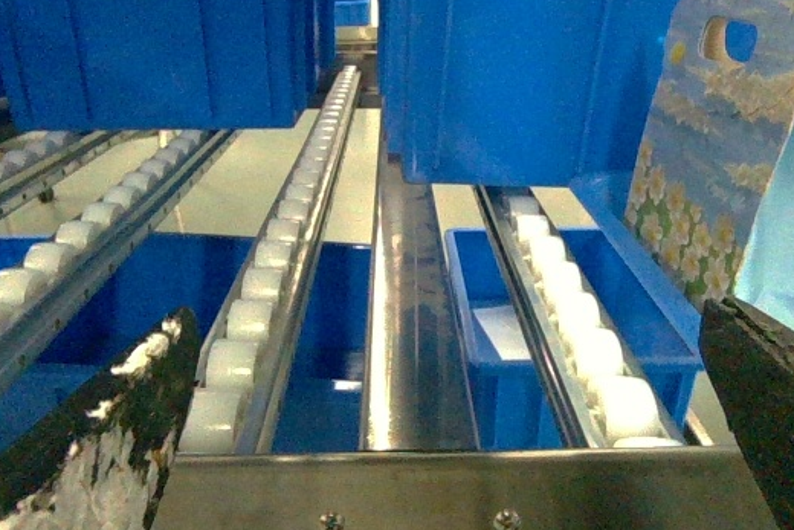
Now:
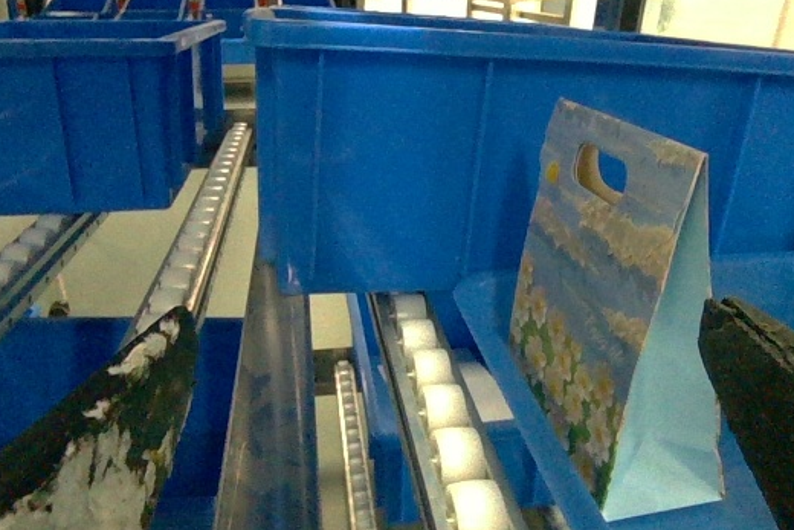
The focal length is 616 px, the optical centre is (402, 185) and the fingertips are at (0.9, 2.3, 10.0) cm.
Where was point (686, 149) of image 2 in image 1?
out of view
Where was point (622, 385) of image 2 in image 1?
[743, 229]
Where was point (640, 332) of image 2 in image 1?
[765, 175]
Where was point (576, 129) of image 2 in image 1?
[704, 7]
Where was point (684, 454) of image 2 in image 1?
out of view
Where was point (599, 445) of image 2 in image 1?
[716, 291]
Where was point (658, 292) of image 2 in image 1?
[786, 134]
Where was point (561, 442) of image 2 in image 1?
[682, 296]
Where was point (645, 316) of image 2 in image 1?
[770, 160]
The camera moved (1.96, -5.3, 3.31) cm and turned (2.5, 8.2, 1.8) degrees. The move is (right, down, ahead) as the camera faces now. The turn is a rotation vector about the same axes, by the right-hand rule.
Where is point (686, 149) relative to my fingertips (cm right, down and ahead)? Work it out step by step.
In image 1: out of view, so can't triangulate
Depth ≈ 21.8 cm
Right of the camera = (x - centre x) · depth / focal length = (686 - 402) · 21.8 / 616 = 10.1 cm
Down from the camera = (y - centre y) · depth / focal length = (149 - 185) · 21.8 / 616 = -1.3 cm
Offset = (right, down, depth) - fingertips = (10.1, -1.3, 21.8) - (0.9, 2.3, 10.0) = (9.2, -3.6, 11.8) cm
Between the fingers? no
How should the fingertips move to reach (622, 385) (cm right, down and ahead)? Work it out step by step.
In image 1: (743, 229)
Lens distortion: small
With the camera's turn undone = (743, 229) rotated by (-2.5, -8.2, -1.8) degrees = (638, 244)
Shift in y = 244 - 385 = -141 px
Pixels from centre = 244 - 185 = 59 px
Depth = (focal length · move down - pixels from centre · move ahead) / shift = (616 · (-5.3) - 59 · 3.31) / (-141) = (-3264.8 - 195.29) / (-141) = -3460.09 / (-141) = 24.5 cm
Right of the camera ≈ 8.8 cm
Down from the camera ≈ 8.1 cm
Offset = (right, down, depth) - fingertips = (8.8, 8.1, 24.5) - (0.9, 2.3, 10.0) = (7.9, 5.8, 14.5) cm
Between the fingers? no
